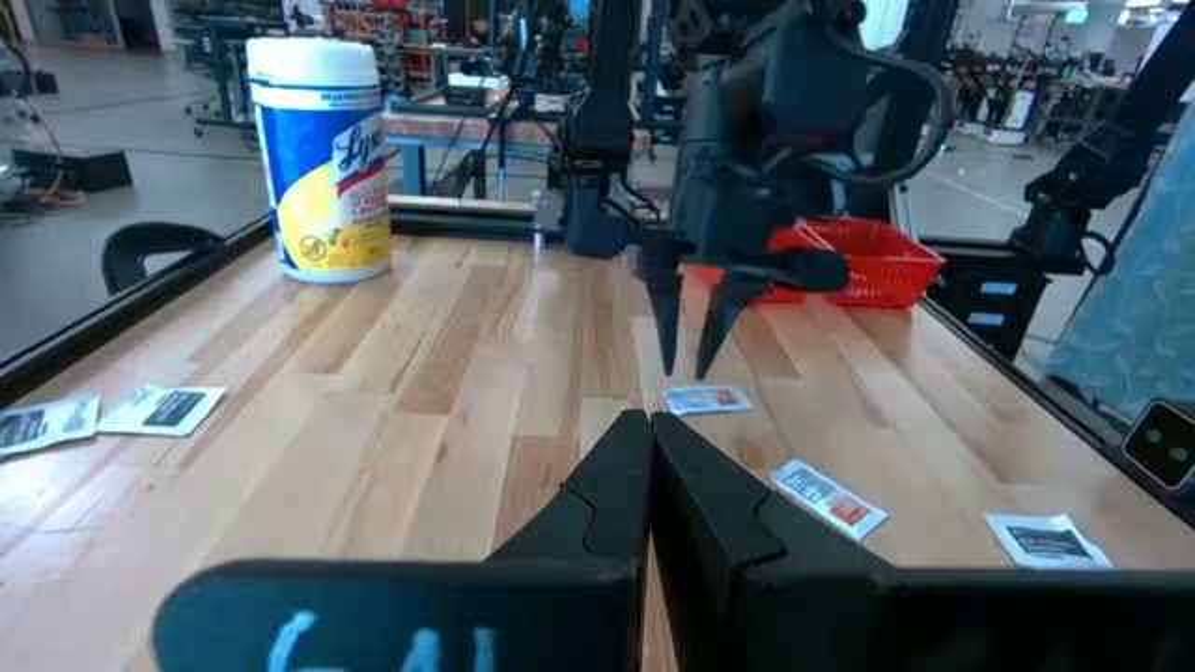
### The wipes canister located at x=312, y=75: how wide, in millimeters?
That'd be about 103 mm.

